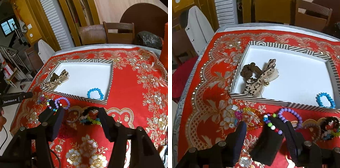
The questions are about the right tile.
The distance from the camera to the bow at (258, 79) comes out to 11.2 inches.
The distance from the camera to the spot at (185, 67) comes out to 33.1 inches.
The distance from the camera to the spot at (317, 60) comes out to 14.4 inches.
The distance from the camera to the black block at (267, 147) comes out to 7.4 inches.
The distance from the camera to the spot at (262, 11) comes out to 32.4 inches.
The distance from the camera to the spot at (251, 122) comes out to 9.6 inches.
